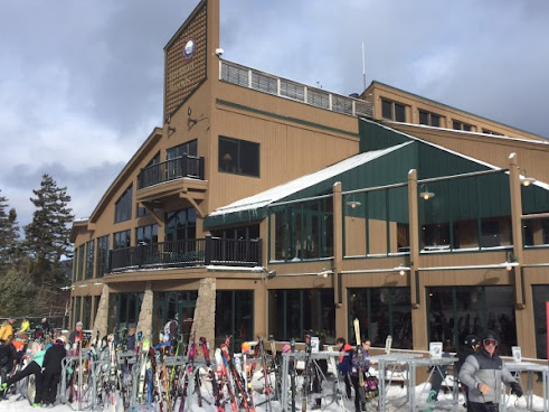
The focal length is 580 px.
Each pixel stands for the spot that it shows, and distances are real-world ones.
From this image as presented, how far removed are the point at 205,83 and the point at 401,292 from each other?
506 inches

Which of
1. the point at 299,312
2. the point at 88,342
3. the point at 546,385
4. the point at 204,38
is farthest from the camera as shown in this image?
the point at 204,38

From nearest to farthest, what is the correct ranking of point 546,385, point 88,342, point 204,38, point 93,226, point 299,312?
point 546,385
point 88,342
point 299,312
point 204,38
point 93,226

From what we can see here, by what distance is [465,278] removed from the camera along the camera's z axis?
16.2m

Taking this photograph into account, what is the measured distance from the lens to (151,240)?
95.8ft

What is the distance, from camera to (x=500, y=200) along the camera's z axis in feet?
56.7

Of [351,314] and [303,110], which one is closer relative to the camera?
[351,314]

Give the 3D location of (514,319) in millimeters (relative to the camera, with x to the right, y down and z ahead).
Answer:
(6342, 2996, 15172)

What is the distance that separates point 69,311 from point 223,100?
2683 cm

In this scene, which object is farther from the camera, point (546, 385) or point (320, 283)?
point (320, 283)

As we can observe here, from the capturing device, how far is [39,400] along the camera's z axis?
14728 millimetres

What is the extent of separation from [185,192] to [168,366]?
36.5 feet

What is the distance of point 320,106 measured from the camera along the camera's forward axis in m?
27.9

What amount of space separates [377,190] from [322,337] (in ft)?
17.3

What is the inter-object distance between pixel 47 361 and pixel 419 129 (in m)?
17.7

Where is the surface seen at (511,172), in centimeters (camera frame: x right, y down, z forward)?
(643, -89, 1552)

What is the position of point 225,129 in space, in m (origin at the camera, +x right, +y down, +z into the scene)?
(-2.07, -3.24, 24.76)

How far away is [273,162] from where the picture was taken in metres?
26.2

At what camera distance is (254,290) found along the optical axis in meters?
22.3

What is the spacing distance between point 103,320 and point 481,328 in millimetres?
19468

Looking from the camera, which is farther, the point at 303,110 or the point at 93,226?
the point at 93,226

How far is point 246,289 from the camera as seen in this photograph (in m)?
22.1

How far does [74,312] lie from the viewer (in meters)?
39.5
